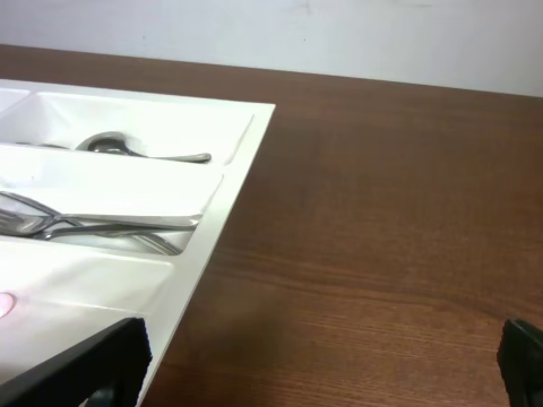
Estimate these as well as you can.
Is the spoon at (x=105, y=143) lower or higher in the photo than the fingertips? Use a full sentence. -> In the photo, the spoon at (x=105, y=143) appears higher than the fingertips.
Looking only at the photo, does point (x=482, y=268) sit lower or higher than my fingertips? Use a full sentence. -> Point (x=482, y=268) is higher in the photo.
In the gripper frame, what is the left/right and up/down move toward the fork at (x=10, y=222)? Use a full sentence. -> It's 26.5 cm to the left and 7.3 cm down in the gripper's frame.
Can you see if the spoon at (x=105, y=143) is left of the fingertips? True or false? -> True.
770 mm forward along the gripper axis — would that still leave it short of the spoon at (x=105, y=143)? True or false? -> False.
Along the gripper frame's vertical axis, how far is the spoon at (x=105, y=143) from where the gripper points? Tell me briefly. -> Shift 3.4 cm down.
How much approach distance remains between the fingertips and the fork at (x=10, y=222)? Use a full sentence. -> In the gripper's forward direction, the gap from the tips to the fork at (x=10, y=222) measures 20.1 cm.
